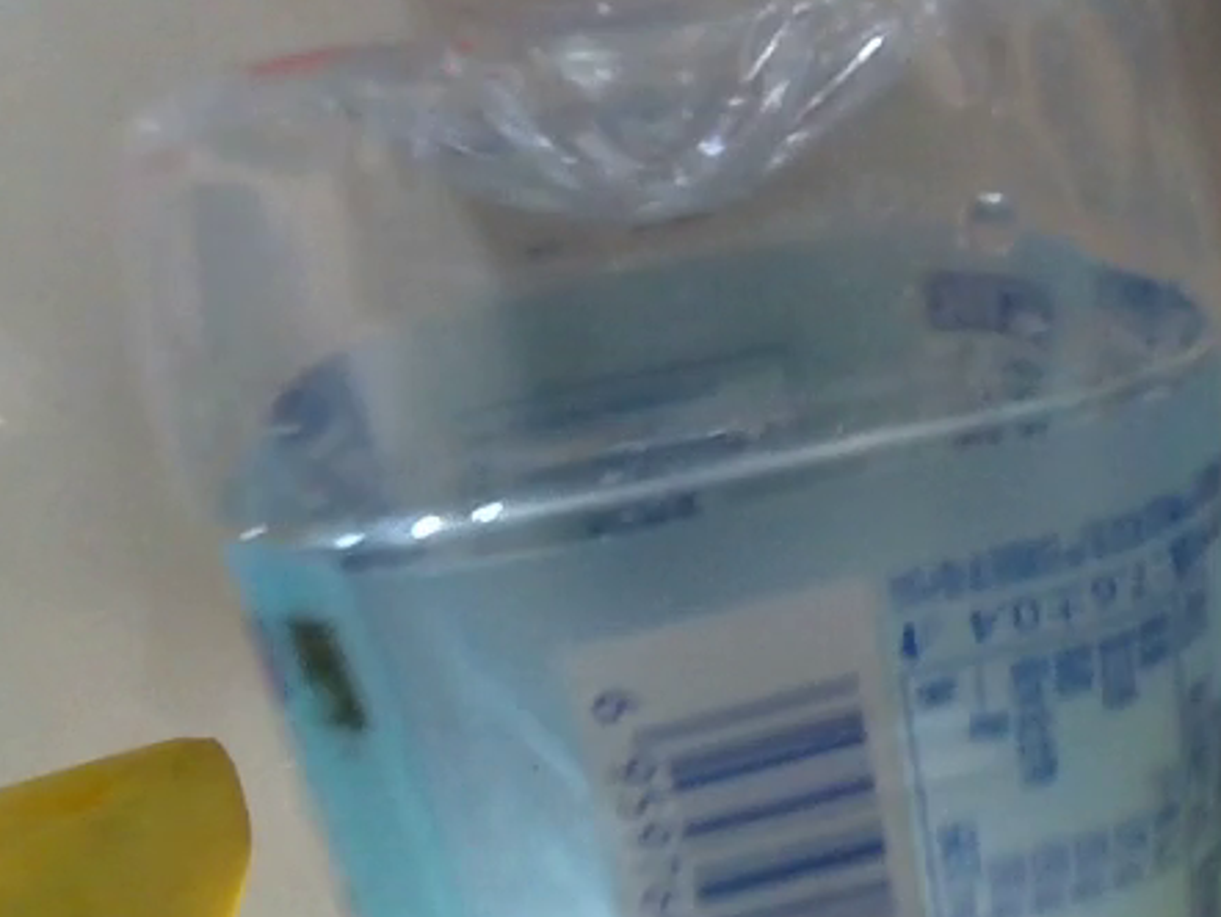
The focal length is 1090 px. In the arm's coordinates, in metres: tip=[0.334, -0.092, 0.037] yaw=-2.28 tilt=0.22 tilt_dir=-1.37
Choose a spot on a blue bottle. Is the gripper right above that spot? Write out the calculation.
Blue bottle: at (738, 559)
Going straight down, the gripper lands at: (675, 677)
Offset right in the image ≈ -0.002 m
Offset up in the image ≈ 0.036 m
Image right, in the arm's axes = (cos(yaw), sin(yaw)) = (cos(-2.28), sin(-2.28)) = (-0.651, -0.759)
Image up, in the arm's axes = (-sin(yaw), cos(yaw)) = (0.759, -0.651)
Move = offset right × image right + offset up × image up = -0.002 × (-0.651, -0.759) + 0.036 × (0.759, -0.651) = (0.029, -0.022) m
Goal = tip + move = (0.334, -0.092) + (0.029, -0.022) = (0.363, -0.114) m
Length of the move = √(0.029² + (-0.022)²) = 0.036 m
Lined up (within 0.02 m)? 0.036 ≥ 0.02, so no
